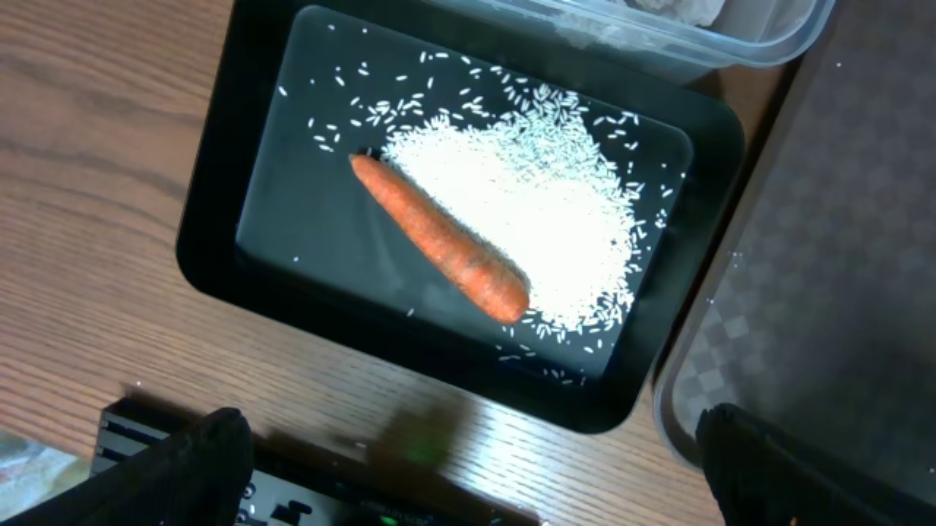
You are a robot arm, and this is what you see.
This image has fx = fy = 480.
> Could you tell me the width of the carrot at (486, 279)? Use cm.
2.4 cm
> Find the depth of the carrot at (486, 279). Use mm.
267 mm
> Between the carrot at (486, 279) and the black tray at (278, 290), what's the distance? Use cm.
13.7 cm
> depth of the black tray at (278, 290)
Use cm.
30.3 cm
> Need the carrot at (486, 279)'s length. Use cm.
13.6 cm
